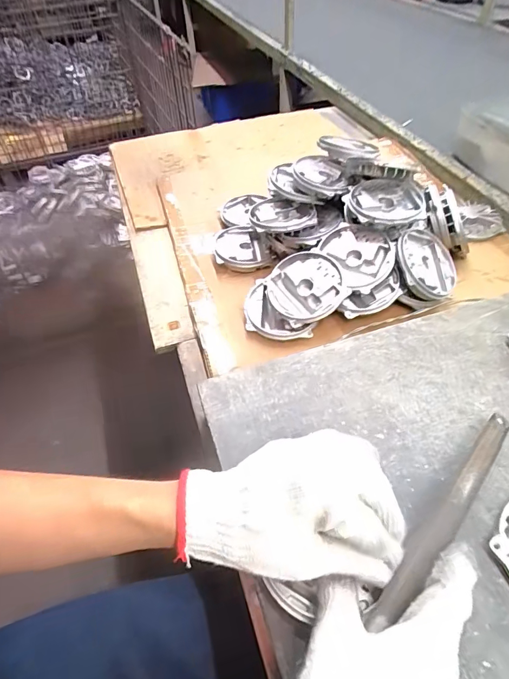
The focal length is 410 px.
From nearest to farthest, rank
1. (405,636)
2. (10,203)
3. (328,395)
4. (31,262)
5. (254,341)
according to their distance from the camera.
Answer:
(405,636)
(328,395)
(254,341)
(31,262)
(10,203)

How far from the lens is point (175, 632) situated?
0.422m

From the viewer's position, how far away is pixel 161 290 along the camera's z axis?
0.695 metres

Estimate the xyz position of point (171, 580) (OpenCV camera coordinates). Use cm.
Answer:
(-9.6, 27.9, 47.9)

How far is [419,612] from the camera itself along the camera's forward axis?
26.0cm

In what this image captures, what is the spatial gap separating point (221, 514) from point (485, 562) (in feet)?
0.730

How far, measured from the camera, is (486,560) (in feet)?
1.093

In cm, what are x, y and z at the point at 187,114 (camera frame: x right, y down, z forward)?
(-21.3, -71.5, 131.5)

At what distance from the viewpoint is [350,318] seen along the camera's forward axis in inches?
23.28

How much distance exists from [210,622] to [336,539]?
0.255 meters

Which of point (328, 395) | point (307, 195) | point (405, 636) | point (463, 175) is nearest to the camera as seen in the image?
point (405, 636)

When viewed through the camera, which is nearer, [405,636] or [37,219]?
[405,636]

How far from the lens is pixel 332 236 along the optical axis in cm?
63.0

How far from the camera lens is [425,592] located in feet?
0.887

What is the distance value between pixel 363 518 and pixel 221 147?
3.281 feet

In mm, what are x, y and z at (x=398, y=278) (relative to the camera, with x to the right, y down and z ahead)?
(208, -89, 599)

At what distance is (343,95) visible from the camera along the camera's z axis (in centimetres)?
122.8

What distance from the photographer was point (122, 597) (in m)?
0.447

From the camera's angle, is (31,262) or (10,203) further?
(10,203)

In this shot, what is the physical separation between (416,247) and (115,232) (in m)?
1.055

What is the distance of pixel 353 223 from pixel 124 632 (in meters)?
0.580

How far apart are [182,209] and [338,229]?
1.199 ft

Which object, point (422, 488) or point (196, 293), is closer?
point (422, 488)
